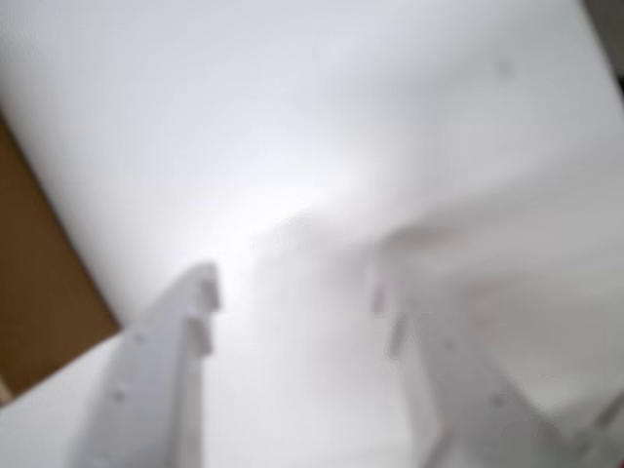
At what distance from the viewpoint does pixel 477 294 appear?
0.14 metres
